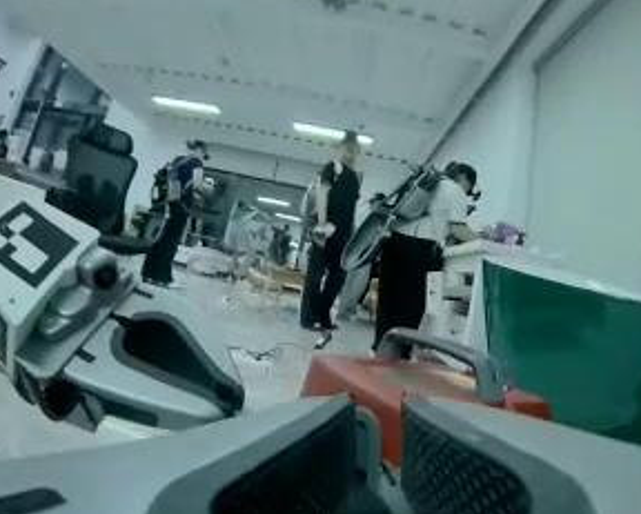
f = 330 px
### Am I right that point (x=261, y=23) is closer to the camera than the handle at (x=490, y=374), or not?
no

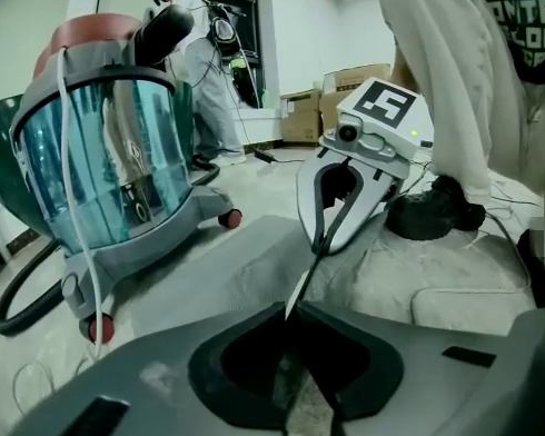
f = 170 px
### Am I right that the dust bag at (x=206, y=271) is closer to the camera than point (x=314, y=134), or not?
yes

